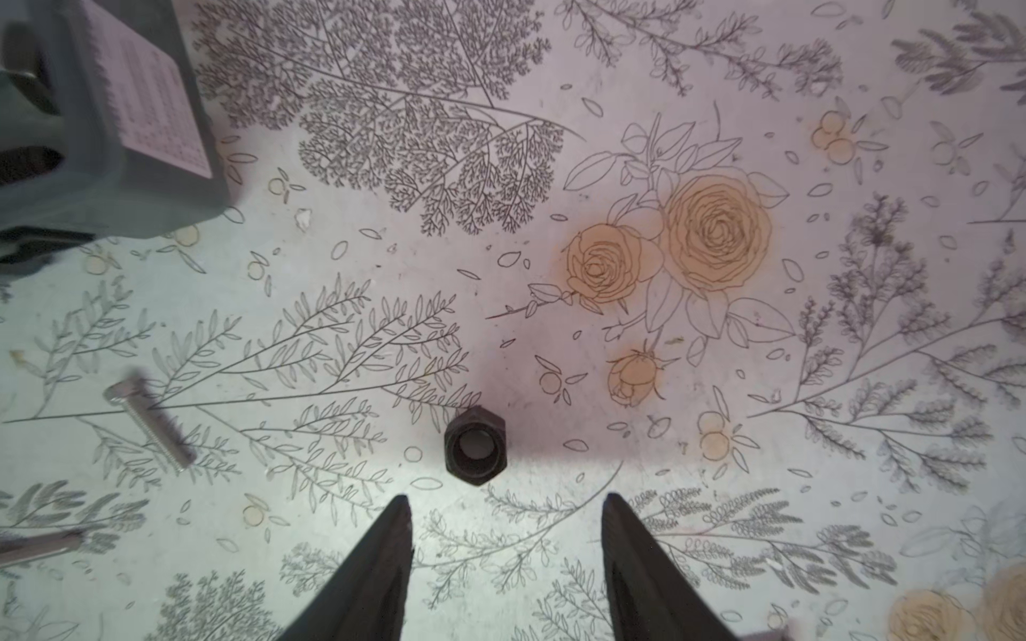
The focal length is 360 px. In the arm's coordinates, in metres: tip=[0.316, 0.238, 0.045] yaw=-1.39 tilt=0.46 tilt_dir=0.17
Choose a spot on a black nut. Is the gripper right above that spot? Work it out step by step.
Black nut: at (475, 432)
Spot straight below the gripper: (508, 474)
Offset right in the image ≈ -0.012 m
Offset up in the image ≈ 0.012 m
Image right, in the arm's axes = (cos(yaw), sin(yaw)) = (cos(-1.39), sin(-1.39)) = (0.180, -0.984)
Image up, in the arm's axes = (-sin(yaw), cos(yaw)) = (0.984, 0.180)
Move = offset right × image right + offset up × image up = -0.012 × (0.180, -0.984) + 0.012 × (0.984, 0.180) = (0.010, 0.014) m
Target = tip + move = (0.316, 0.238) + (0.010, 0.014) = (0.326, 0.252) m
Length of the move = √(0.010² + 0.014²) = 0.017 m
Lined up (within 0.02 m)? 0.017 < 0.02, so yes
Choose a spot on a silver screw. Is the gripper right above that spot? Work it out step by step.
Silver screw: at (130, 401)
Spot straight below the gripper: (508, 474)
Offset right in the image ≈ -0.137 m
Offset up in the image ≈ 0.020 m
Image right, in the arm's axes = (cos(yaw), sin(yaw)) = (cos(-1.39), sin(-1.39)) = (0.180, -0.984)
Image up, in the arm's axes = (-sin(yaw), cos(yaw)) = (0.984, 0.180)
Move = offset right × image right + offset up × image up = -0.137 × (0.180, -0.984) + 0.020 × (0.984, 0.180) = (-0.005, 0.138) m
Target = tip + move = (0.316, 0.238) + (-0.005, 0.138) = (0.311, 0.376) m
Length of the move = √((-0.005)² + 0.138²) = 0.138 m
Lined up (within 0.02 m)? 0.138 ≥ 0.02, so no
